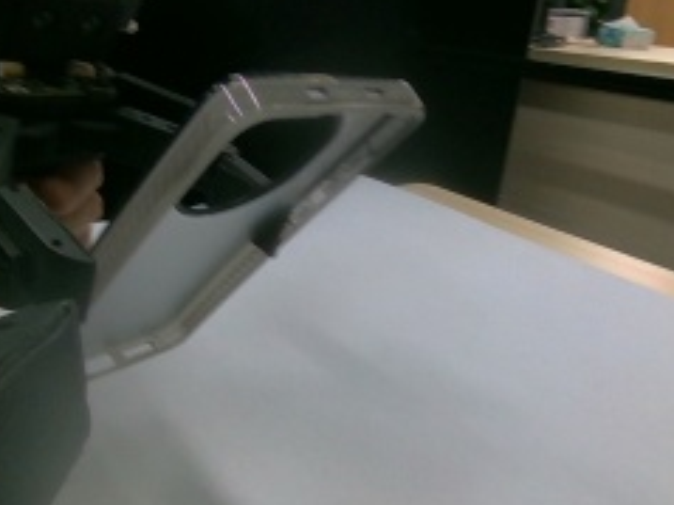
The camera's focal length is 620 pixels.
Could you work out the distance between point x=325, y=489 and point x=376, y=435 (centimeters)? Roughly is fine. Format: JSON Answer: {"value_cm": 4}
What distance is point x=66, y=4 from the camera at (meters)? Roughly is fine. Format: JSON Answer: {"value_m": 0.21}
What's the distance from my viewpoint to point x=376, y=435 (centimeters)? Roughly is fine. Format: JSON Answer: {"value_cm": 30}
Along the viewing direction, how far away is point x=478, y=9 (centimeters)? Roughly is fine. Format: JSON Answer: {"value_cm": 139}
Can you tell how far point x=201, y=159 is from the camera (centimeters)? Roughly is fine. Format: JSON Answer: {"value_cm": 13}
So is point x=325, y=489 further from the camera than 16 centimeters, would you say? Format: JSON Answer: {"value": true}
